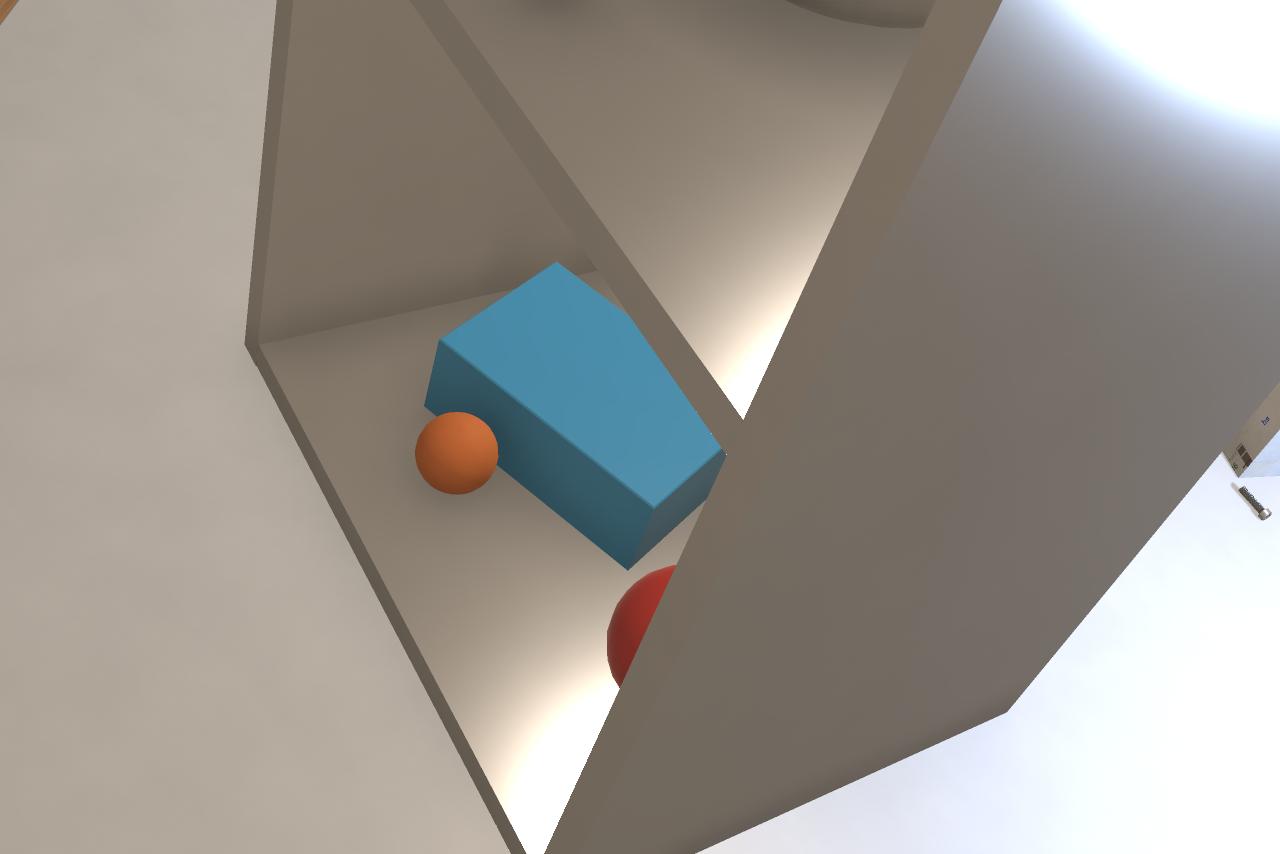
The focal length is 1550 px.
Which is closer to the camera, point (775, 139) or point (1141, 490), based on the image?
point (775, 139)

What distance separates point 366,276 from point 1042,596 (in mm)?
396

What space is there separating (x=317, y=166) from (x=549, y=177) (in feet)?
0.904

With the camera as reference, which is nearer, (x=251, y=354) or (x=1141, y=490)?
(x=1141, y=490)

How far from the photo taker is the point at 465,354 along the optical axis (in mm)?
805

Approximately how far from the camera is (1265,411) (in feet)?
3.214

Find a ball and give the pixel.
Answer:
[456,453]

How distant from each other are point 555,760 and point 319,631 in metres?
0.134

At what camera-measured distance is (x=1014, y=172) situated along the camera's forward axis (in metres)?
0.398

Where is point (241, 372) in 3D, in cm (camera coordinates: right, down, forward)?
(-21.9, -3.0, 85.3)

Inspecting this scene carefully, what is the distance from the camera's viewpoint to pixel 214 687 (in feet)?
2.382

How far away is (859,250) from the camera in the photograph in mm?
399

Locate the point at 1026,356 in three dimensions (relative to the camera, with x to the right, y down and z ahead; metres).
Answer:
(0.122, -0.022, 0.490)

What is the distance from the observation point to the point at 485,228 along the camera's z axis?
0.870 meters

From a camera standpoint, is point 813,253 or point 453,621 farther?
point 453,621

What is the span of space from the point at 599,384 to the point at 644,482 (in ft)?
0.217

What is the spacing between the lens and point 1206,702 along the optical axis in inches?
34.40

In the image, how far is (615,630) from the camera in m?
0.729
